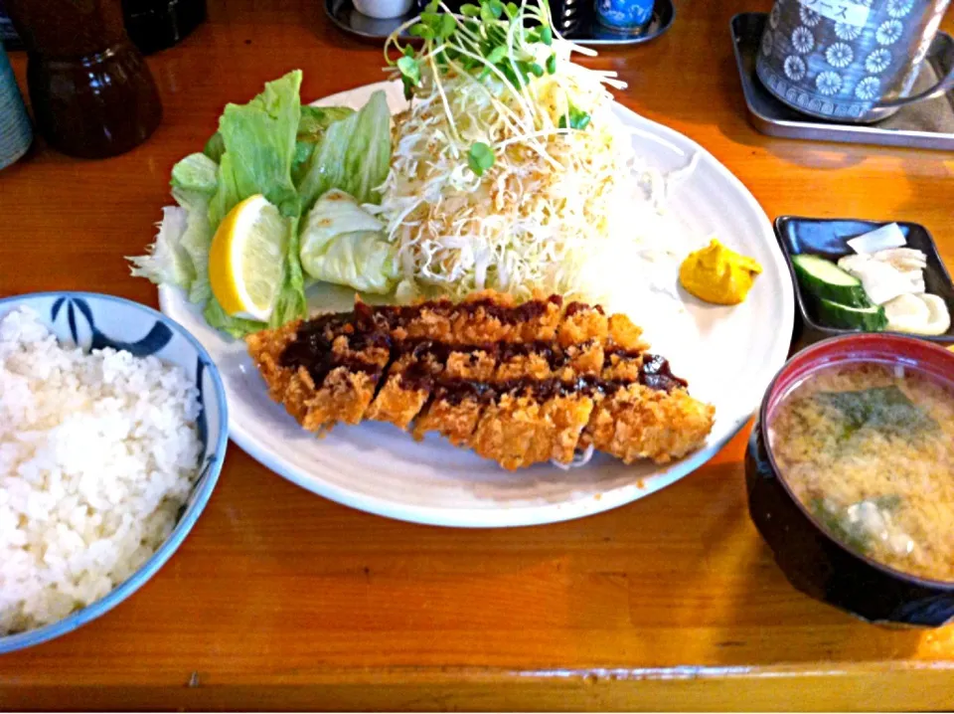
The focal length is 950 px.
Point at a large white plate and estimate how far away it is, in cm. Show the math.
Location: (538, 490)
Endpoints: (274, 470), (791, 291)
Apparent size = √((791 − 274)² + (470 − 291)²) = 547 px
Actual size ≈ 23.3 cm
Distance = focal length × actual size / apparent size = 950 × 23.3 / 547 = 40.5 cm
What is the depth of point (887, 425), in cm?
37.2
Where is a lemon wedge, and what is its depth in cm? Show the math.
Location: (248, 259)
Endpoints: (241, 316), (258, 194)
Apparent size = √((258 − 241)² + (316 − 194)²) = 123 px
Actual size ≈ 5.8 cm
Distance = focal length × actual size / apparent size = 950 × 5.8 / 123 = 44.8 cm
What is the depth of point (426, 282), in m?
0.48
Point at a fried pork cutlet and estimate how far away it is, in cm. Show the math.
Location: (486, 380)
Endpoints: (251, 352), (713, 412)
Apparent size = √((713 − 251)² + (412 − 352)²) = 466 px
Actual size ≈ 19.6 cm
Distance = focal length × actual size / apparent size = 950 × 19.6 / 466 = 40.0 cm
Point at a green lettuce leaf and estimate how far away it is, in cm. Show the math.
Location: (263, 175)
Endpoints: (265, 86), (271, 324)
Apparent size = √((271 − 265)² + (324 − 86)²) = 238 px
Actual size ≈ 12.1 cm
Distance = focal length × actual size / apparent size = 950 × 12.1 / 238 = 48.3 cm
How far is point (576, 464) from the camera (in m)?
0.40
